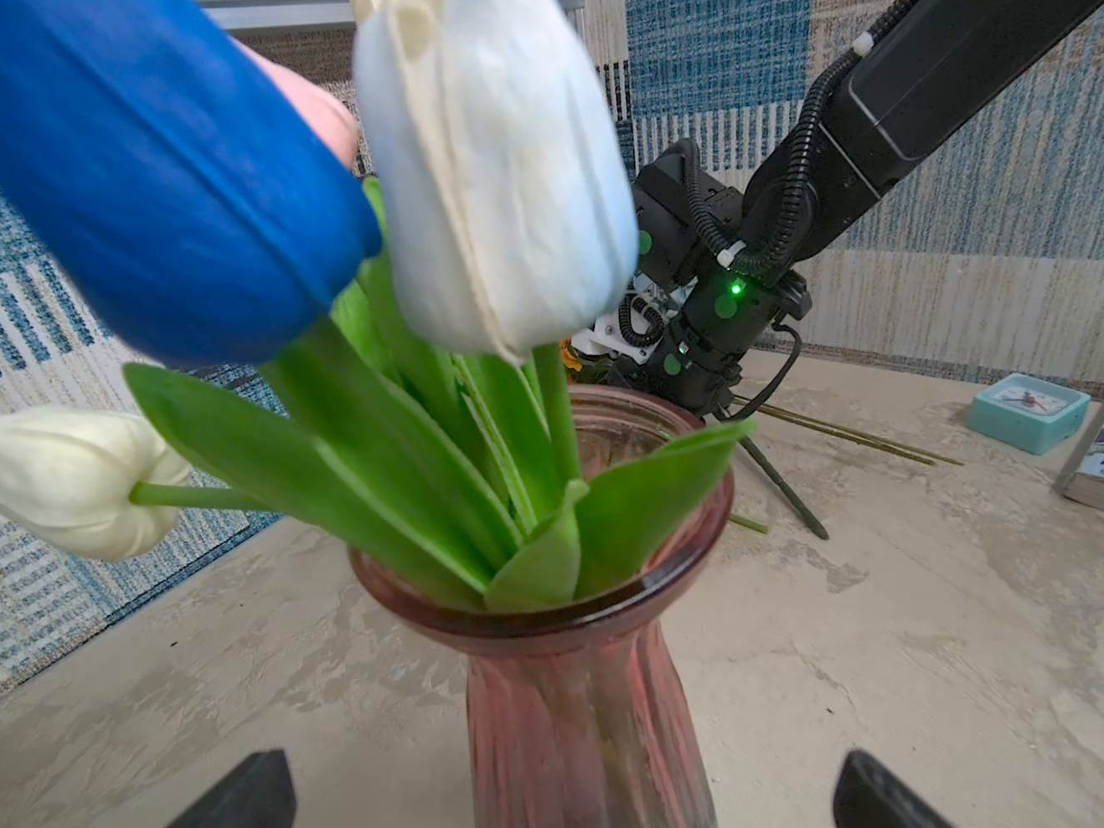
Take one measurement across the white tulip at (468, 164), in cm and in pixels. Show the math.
Actual size ≈ 2.8 cm
Edges: (381, 182), (615, 135)
Apparent size = √((615 - 381)² + (182 - 135)²) = 239 px
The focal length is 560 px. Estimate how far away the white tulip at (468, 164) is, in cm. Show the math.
Depth = focal length · actual size / apparent size = 560 · 2.8 / 239 = 6.6 cm
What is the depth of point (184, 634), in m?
0.441
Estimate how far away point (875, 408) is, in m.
0.552
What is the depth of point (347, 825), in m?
0.302
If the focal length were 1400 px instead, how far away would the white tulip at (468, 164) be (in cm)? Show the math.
Depth = focal length · actual size / apparent size = 1400 · 2.8 / 239 = 16.4 cm
